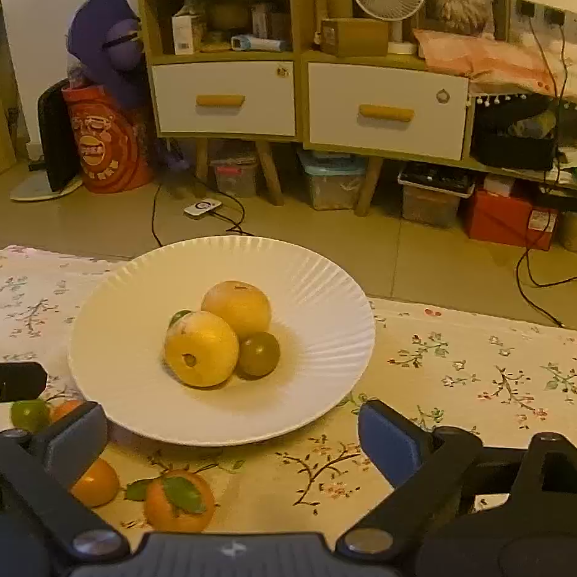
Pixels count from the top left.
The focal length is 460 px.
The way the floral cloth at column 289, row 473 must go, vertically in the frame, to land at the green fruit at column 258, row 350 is up.
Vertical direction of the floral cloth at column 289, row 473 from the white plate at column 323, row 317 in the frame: down
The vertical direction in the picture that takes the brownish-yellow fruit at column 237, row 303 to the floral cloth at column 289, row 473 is down.
